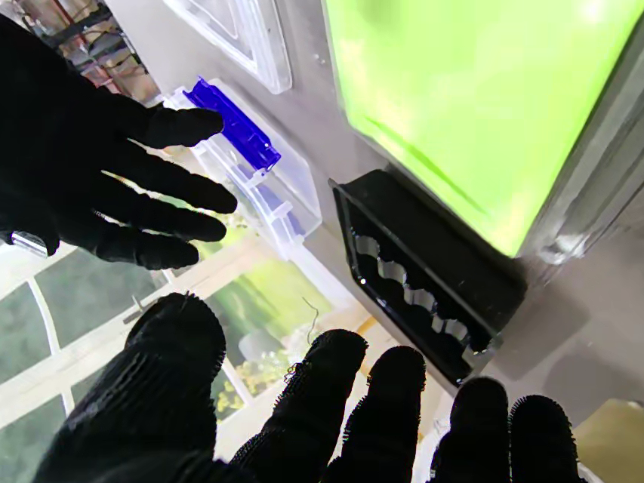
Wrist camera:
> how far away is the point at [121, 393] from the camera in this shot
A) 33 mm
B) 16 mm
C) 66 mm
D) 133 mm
C
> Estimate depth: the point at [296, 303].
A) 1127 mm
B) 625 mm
B
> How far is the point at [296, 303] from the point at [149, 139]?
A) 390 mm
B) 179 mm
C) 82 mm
A
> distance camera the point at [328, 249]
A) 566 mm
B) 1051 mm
A
